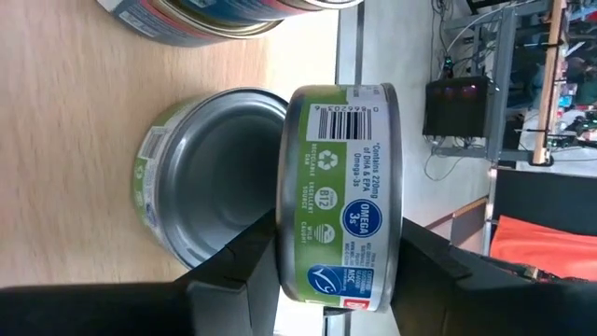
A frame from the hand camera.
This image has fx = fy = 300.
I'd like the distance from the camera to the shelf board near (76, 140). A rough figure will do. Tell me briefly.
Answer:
Close to 23 cm.
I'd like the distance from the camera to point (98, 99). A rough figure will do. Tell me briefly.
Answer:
Close to 24 cm.
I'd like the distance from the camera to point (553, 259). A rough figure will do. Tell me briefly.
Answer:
Close to 357 cm.
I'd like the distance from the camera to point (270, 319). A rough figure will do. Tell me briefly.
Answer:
Close to 8 cm.
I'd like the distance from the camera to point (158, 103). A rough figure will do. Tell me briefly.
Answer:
Close to 27 cm.
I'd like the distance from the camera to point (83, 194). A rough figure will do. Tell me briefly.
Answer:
Close to 24 cm.
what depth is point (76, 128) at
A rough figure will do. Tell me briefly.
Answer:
Depth: 23 cm.
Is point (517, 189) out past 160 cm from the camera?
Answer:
Yes.
